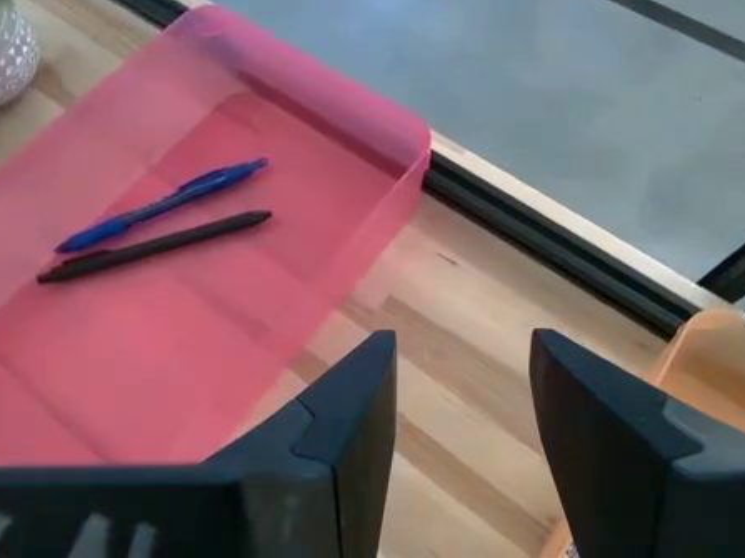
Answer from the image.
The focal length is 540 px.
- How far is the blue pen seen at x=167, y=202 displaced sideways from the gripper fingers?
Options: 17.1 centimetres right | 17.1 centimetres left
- 17.1 centimetres left
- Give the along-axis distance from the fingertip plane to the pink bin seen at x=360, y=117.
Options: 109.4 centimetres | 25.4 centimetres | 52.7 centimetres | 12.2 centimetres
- 25.4 centimetres
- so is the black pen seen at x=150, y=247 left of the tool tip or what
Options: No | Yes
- Yes
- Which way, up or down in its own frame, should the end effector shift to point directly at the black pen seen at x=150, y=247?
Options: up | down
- down
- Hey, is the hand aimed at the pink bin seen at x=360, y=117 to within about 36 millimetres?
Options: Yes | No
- No
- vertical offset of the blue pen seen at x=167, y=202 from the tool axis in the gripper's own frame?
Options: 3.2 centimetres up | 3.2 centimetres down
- 3.2 centimetres down
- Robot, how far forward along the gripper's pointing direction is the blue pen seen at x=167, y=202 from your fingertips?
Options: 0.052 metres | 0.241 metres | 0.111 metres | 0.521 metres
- 0.241 metres
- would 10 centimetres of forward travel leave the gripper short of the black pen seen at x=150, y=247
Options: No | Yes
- Yes
